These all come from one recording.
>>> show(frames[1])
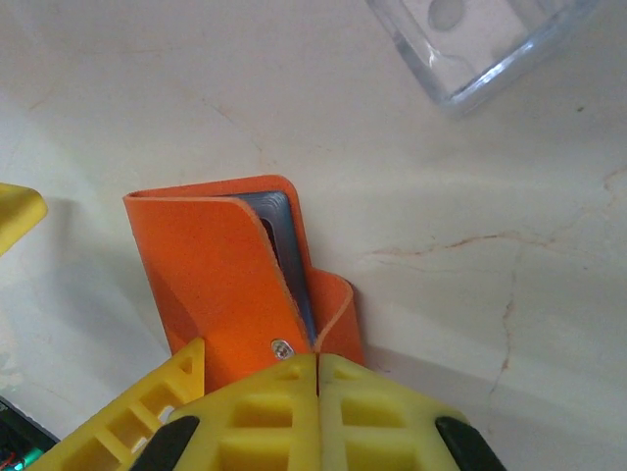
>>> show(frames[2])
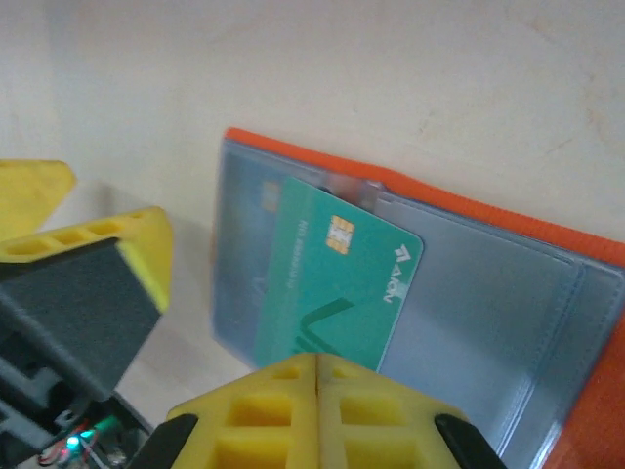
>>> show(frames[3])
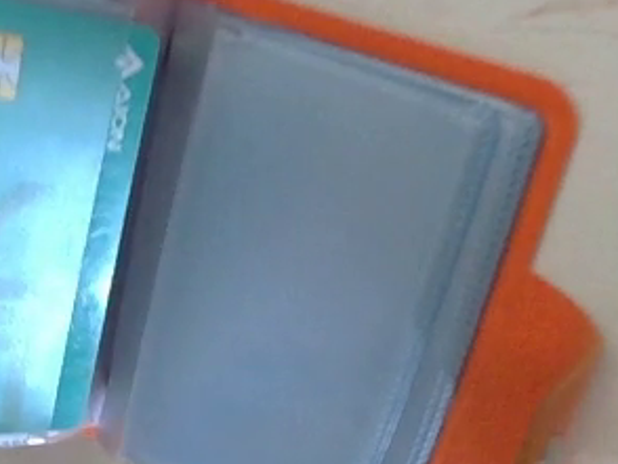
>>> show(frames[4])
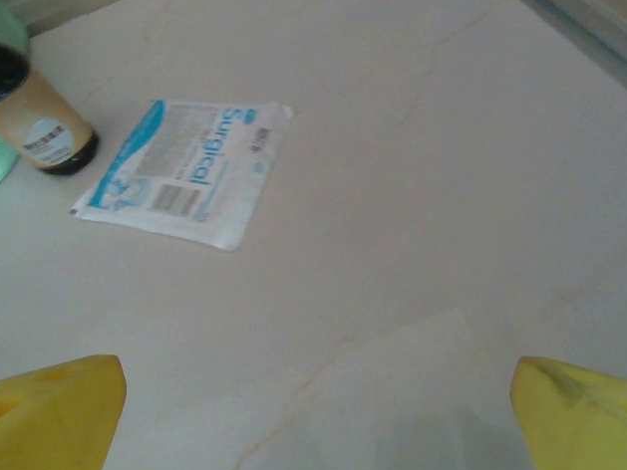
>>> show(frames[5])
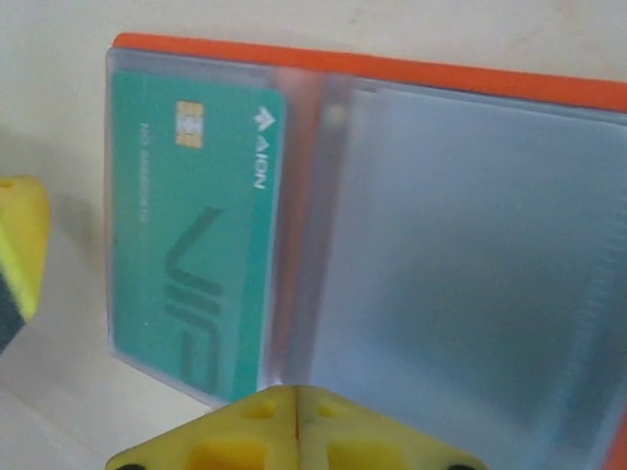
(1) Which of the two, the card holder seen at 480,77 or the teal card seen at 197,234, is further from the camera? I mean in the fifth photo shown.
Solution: Between the card holder seen at 480,77 and the teal card seen at 197,234, the more distant from the lens is the teal card.
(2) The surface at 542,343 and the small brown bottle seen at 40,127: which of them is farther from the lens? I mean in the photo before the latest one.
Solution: Between the surface at 542,343 and the small brown bottle seen at 40,127, the one lying at greater depth is the small brown bottle seen at 40,127.
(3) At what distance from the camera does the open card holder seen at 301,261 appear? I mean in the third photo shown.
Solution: The distance between the lens and the open card holder seen at 301,261 is 15.8 cm.
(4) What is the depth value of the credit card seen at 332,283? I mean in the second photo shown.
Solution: Measured from the camera, the credit card seen at 332,283 is 13.0 cm away.
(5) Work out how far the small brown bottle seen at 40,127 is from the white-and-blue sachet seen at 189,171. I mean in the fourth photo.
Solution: The actual distance between the small brown bottle seen at 40,127 and the white-and-blue sachet seen at 189,171 is close to 8.8 cm.
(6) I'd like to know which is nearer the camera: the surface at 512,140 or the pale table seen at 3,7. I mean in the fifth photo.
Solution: In the depth comparison of the surface at 512,140 and the pale table seen at 3,7, the closer one is the surface at 512,140.
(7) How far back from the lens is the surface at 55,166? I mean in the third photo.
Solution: The depth at the surface at 55,166 is 15.2 cm.
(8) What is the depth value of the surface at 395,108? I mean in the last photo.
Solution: The surface at 395,108 lies at roughly 10.3 cm from the camera.
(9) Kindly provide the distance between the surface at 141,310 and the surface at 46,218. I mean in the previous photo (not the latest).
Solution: distance from the surface at 141,310 to the surface at 46,218 is roughly 10.3 cm
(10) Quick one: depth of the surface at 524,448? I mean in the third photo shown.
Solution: From the lens, the surface at 524,448 is about 14.2 cm away.
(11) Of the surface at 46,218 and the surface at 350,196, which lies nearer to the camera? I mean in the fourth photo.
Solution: Checking the surface at 46,218 against the surface at 350,196, the one with less depth is the surface at 350,196.
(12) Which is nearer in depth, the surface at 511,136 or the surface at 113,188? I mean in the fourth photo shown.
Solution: Of the surface at 511,136 and the surface at 113,188, nearest the camera position is the surface at 511,136.
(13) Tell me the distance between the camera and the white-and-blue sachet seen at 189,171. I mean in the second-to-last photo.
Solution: Looking through the camera, the white-and-blue sachet seen at 189,171 is about 23.1 cm away.
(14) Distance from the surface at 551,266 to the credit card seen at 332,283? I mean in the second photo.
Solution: A string stretched from the credit card seen at 332,283 to the surface at 551,266 would measure 6.4 cm.
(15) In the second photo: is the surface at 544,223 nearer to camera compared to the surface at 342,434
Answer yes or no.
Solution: No
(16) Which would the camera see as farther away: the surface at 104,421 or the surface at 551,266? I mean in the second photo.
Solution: Of the surface at 104,421 and the surface at 551,266, the more distant from the viewpoint is the surface at 104,421.
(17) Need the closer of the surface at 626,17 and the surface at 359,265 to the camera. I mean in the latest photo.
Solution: Of the surface at 626,17 and the surface at 359,265, the camera is closer to the surface at 626,17.
